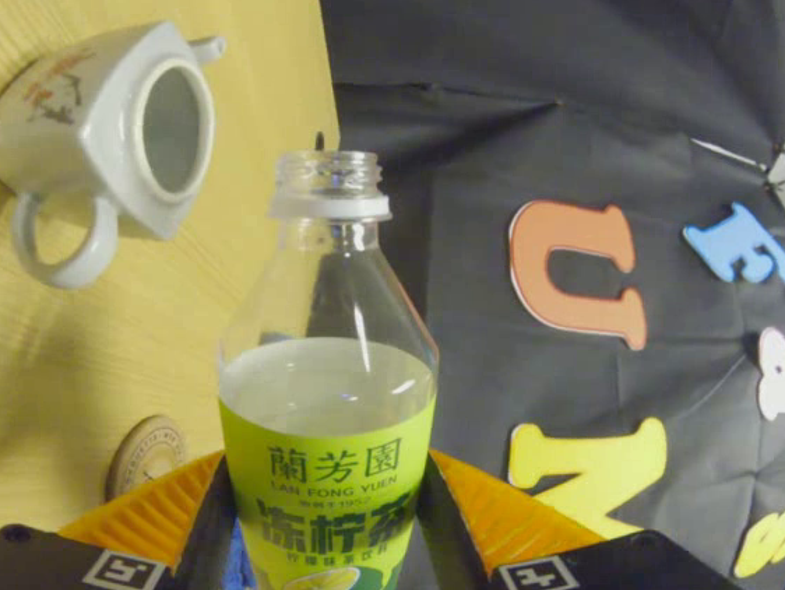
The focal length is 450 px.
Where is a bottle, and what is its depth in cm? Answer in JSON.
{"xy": [327, 351], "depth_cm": 9.7}
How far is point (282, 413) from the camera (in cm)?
9.4
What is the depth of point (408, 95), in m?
0.953
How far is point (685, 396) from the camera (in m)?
0.617
